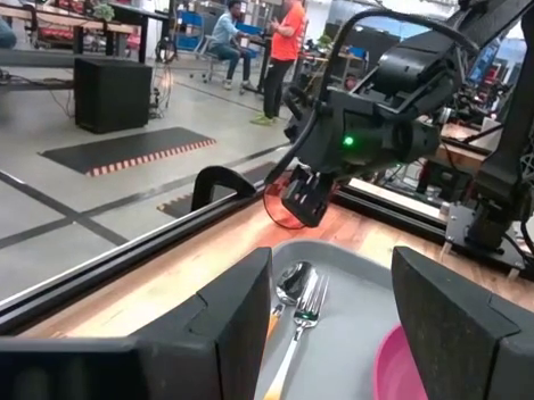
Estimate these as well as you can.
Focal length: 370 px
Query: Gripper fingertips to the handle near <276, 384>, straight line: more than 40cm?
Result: No.
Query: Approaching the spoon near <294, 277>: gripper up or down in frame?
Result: Down.
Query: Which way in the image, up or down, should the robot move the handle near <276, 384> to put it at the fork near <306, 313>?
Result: Up.
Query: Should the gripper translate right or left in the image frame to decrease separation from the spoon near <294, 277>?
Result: Left.
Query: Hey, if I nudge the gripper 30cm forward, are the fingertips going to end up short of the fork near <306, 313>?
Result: No.
